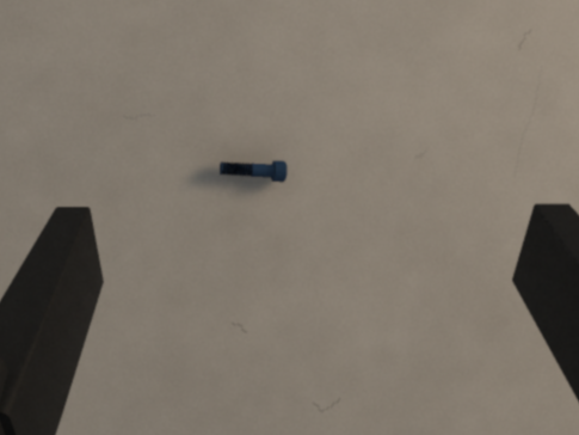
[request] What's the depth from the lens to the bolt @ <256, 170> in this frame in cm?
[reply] 17.4 cm
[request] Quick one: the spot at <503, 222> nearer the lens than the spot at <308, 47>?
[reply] No
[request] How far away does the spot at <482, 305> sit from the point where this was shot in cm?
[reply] 20.7 cm
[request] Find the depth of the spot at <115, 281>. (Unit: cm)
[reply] 17.5 cm
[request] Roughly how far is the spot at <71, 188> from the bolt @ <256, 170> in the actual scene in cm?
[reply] 5.3 cm
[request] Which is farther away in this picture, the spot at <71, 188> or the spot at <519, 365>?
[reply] The spot at <519, 365>
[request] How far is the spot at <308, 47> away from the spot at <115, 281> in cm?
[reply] 8.9 cm
